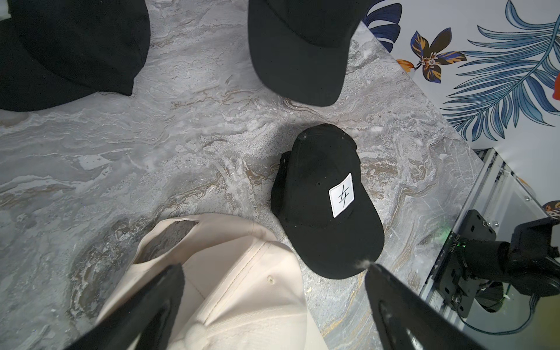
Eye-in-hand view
fingertip-to-cap near [321, 206] distance - 19.0 centimeters.
